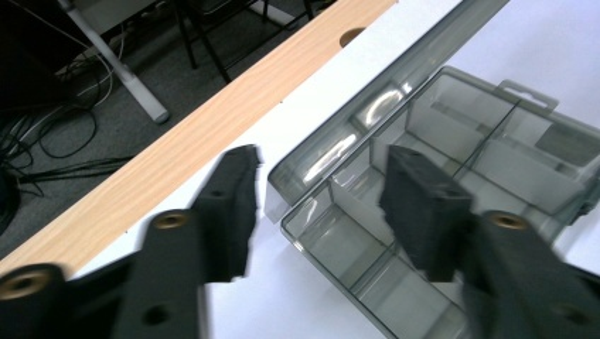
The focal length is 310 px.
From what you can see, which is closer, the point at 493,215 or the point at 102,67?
the point at 493,215

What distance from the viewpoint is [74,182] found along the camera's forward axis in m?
1.22

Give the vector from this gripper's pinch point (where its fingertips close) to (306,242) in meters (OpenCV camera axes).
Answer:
(-0.005, 0.050, 0.131)

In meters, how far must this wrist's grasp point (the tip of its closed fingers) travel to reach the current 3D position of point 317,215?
0.14

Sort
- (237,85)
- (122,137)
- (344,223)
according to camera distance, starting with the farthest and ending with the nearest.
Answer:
(122,137) > (237,85) > (344,223)

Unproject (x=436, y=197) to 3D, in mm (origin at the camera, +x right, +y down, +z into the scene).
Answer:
(34, 7, 76)

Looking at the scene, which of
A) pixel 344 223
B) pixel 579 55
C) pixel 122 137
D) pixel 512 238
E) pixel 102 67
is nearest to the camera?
pixel 512 238

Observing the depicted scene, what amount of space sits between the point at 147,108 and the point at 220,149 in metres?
1.17

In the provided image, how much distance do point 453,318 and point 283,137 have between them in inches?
8.07

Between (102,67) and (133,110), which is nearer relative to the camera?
(133,110)

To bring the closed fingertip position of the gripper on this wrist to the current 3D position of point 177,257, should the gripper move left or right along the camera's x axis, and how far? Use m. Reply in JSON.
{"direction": "left", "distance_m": 0.034}

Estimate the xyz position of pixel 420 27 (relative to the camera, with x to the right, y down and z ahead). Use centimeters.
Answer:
(13.9, -16.4, 35.1)

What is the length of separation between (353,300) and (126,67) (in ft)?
5.31

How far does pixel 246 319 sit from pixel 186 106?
1.27 metres

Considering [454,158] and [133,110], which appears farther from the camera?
[133,110]

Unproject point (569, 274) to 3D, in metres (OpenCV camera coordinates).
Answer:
(0.049, 0.019, 0.056)

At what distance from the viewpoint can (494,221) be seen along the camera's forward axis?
7.2cm

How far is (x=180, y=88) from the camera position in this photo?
1.42m

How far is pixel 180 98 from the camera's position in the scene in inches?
54.23

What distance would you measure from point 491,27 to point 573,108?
0.413ft

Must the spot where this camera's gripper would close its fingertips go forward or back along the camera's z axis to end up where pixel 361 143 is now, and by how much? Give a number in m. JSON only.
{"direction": "forward", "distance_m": 0.121}

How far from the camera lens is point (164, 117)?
130.8 centimetres

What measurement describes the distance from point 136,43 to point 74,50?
0.989 ft

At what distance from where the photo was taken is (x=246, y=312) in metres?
0.23

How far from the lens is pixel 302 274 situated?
9.24 inches

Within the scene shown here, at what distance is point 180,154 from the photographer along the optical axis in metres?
0.35

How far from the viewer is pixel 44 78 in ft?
3.91
